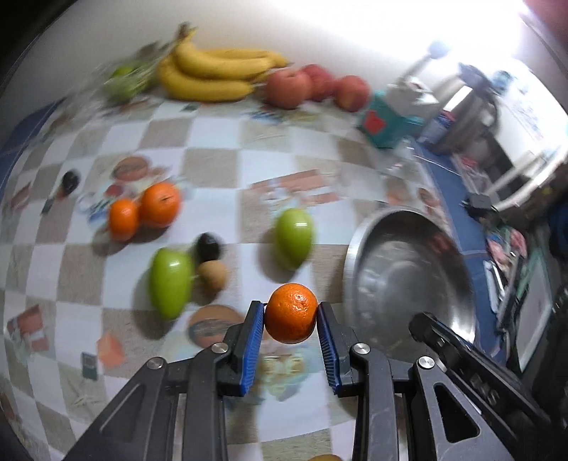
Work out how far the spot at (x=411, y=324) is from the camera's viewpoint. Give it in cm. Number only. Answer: 15.3
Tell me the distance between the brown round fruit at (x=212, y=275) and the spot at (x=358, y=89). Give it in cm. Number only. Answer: 40.0
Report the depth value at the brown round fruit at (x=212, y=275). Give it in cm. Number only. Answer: 15.8
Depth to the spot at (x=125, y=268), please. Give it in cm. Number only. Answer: 15.7
